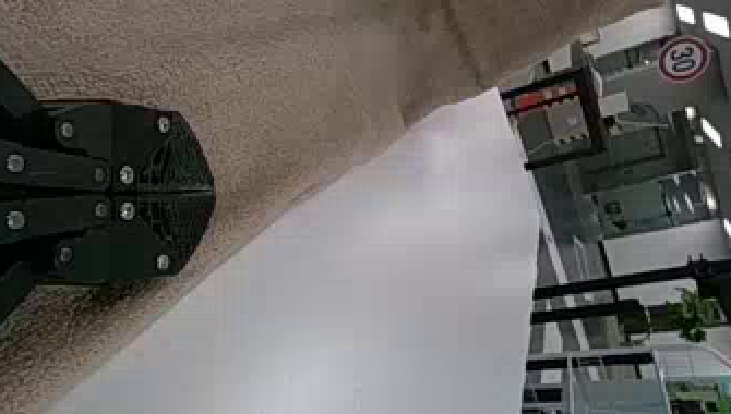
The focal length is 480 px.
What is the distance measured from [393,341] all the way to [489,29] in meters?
0.265

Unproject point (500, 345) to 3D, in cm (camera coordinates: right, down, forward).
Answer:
(14.6, 15.0, 51.7)

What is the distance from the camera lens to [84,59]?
0.573ft

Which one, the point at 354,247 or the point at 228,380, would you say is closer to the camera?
the point at 228,380

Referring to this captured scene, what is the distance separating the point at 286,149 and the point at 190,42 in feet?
0.231

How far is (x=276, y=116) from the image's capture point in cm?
25.1

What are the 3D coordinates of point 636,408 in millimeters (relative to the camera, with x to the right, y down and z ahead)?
(1014, 757, 1783)

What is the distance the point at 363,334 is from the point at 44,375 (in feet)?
0.580

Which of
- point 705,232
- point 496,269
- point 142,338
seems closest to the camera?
point 142,338

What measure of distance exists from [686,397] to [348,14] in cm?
172.8

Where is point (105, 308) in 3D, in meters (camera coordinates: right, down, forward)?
(-0.087, 0.034, 0.160)

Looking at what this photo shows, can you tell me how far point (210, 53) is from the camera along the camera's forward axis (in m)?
0.222

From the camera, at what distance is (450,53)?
1.311 ft

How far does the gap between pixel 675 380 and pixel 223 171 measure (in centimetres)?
188.1

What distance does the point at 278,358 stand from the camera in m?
0.222

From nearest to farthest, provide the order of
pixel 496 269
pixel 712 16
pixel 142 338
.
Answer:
pixel 142 338 < pixel 496 269 < pixel 712 16

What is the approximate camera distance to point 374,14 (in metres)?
0.360

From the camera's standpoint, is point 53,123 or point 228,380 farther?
point 228,380

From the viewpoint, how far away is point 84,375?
14.9 centimetres

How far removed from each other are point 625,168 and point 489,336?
1032.0 cm

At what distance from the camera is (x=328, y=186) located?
29.2 cm

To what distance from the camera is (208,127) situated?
21.3cm

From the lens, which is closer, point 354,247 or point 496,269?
point 354,247
